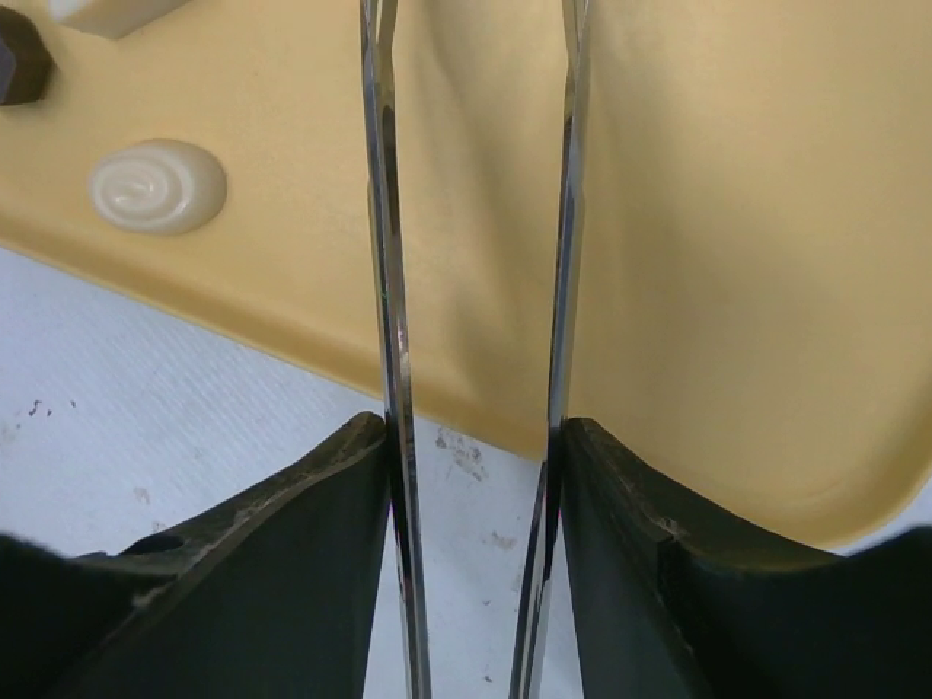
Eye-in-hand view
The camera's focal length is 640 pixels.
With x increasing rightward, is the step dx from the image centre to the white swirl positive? no
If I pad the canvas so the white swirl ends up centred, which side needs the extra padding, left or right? left
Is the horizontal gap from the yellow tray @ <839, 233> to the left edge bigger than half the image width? yes
